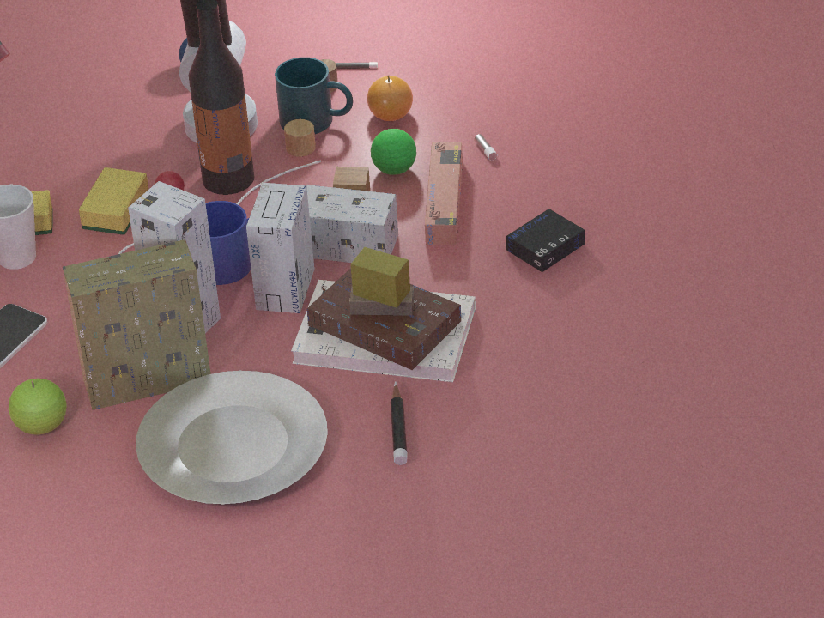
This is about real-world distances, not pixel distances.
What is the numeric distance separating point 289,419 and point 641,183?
2.230 feet

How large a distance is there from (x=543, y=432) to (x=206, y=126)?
69.9 cm

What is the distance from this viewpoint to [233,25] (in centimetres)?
343.3

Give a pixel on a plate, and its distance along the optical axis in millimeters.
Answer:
[231,437], 2995 millimeters

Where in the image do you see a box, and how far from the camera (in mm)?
(137,323), 2981 mm

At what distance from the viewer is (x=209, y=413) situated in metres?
3.03

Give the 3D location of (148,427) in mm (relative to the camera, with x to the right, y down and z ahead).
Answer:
(-336, 151, 2999)

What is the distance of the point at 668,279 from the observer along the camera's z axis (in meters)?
3.20

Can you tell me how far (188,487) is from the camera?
9.567 ft

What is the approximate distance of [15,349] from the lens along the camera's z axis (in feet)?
10.29

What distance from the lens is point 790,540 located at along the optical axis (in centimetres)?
282.0

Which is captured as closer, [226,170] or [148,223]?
[148,223]

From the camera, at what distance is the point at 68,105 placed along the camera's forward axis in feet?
11.72

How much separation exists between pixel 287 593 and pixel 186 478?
233mm

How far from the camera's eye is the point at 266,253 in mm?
3117

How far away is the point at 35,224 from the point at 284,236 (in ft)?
1.41

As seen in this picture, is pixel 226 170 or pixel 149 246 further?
pixel 226 170

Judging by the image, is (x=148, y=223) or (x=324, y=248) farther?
(x=324, y=248)

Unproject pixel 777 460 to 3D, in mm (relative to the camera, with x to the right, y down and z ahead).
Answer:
(455, 189, 2923)
